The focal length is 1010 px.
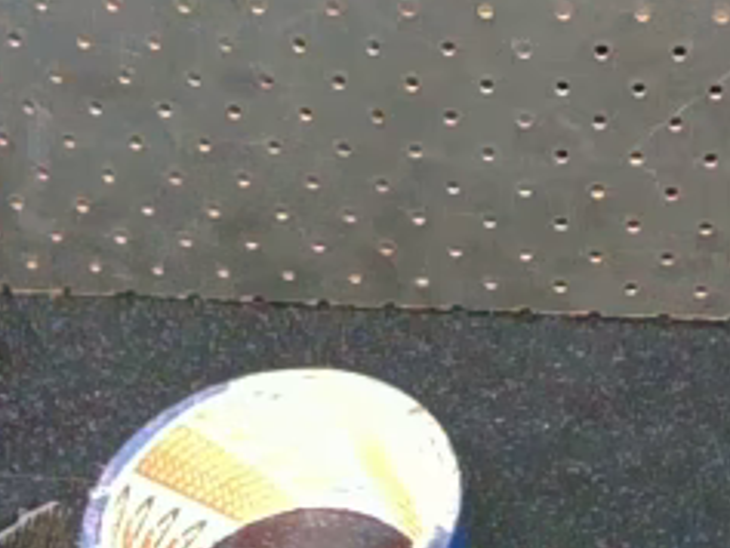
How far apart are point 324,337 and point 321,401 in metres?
0.098

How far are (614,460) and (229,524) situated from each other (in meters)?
0.117

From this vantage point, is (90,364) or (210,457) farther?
(90,364)

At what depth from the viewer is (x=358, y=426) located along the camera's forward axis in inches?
11.32

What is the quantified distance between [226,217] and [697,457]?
0.192 metres

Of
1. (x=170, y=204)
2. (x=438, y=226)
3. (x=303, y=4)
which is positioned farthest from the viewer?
(x=170, y=204)

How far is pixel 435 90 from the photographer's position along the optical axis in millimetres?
342

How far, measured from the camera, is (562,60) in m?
0.325

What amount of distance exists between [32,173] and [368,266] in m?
0.130

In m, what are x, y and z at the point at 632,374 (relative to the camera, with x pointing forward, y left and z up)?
(0.345, -0.093, -0.035)

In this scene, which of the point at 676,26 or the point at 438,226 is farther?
the point at 438,226

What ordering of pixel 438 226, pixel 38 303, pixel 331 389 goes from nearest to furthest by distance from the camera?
pixel 331 389 → pixel 438 226 → pixel 38 303

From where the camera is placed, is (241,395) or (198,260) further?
(198,260)

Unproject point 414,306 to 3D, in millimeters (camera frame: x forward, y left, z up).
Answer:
(390, -20, -12)

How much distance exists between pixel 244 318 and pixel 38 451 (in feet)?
0.280

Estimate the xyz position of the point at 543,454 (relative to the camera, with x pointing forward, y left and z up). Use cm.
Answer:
(31.9, -5.7, -5.7)

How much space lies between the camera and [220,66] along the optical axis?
359 mm

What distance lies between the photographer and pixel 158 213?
15.64 inches

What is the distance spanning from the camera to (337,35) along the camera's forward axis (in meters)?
0.341

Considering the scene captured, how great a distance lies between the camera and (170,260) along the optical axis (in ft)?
1.335

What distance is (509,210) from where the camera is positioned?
35.8 cm

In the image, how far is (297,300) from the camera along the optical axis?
0.403 meters

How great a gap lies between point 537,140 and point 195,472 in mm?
153
